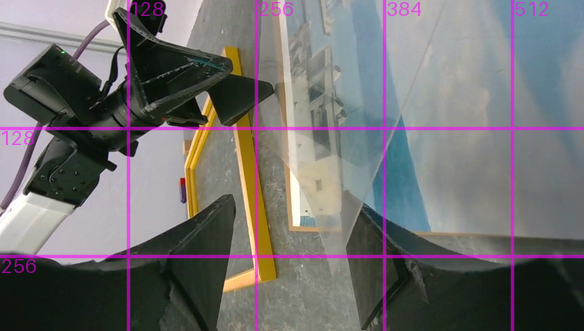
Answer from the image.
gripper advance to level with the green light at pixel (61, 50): 18.9cm.
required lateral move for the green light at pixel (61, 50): Left.
